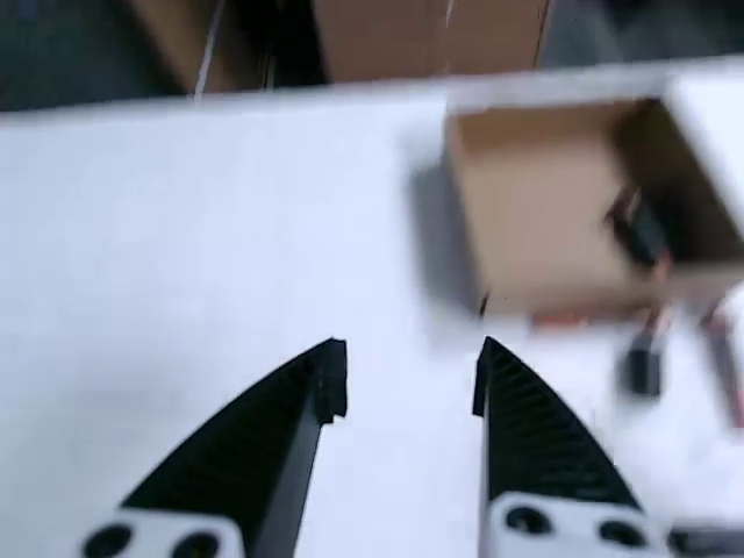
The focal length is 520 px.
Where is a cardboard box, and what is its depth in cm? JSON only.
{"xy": [541, 171], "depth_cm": 38.9}
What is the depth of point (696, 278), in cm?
29.0
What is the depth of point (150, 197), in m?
0.415
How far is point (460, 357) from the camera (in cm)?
32.0
